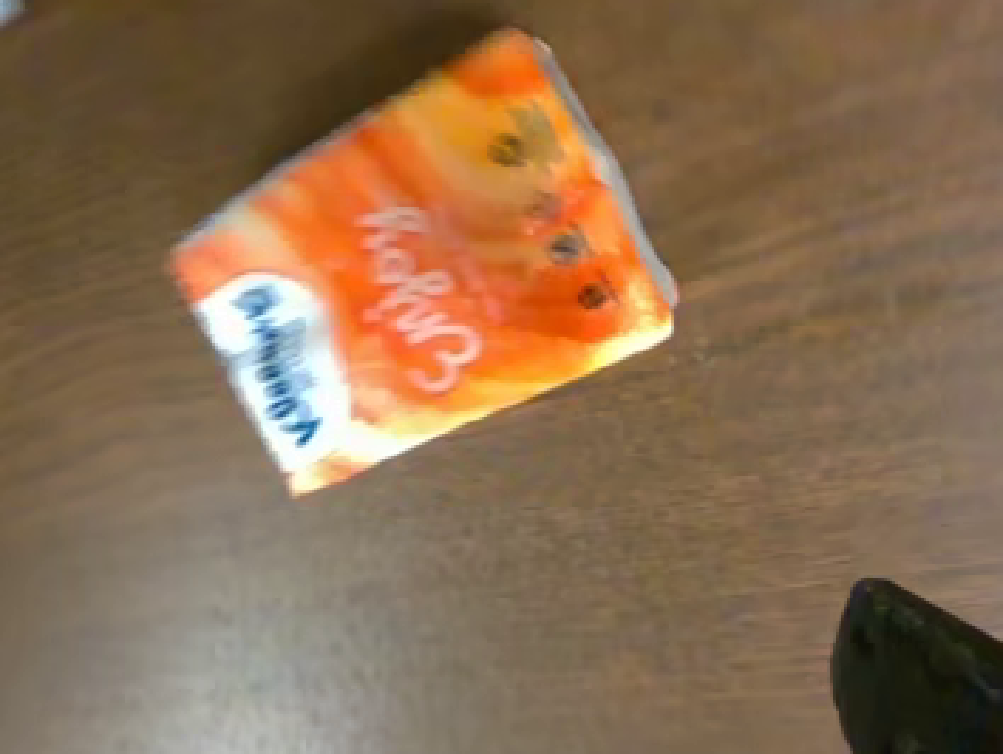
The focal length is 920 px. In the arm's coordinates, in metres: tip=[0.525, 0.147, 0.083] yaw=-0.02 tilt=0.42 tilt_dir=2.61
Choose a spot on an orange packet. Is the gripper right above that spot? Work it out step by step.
Orange packet: at (426, 276)
Spot straight below the gripper: (560, 377)
Gap right in the picture ≈ -0.016 m
Gap up in the picture ≈ 0.024 m
Picture right, in the arm's axes = (cos(yaw), sin(yaw)) = (cos(-0.02), sin(-0.02)) = (1.000, -0.020)
Picture up, in the arm's axes = (-sin(yaw), cos(yaw)) = (0.020, 1.000)
Move = gap right × picture right + gap up × picture up = -0.016 × (1.000, -0.020) + 0.024 × (0.020, 1.000) = (-0.016, 0.024) m
Target = tip + move = (0.525, 0.147) + (-0.016, 0.024) = (0.509, 0.171) m
Length of the move = √((-0.016)² + 0.024²) = 0.029 m
Lined up (within 0.02 m)? 0.029 ≥ 0.02, so no
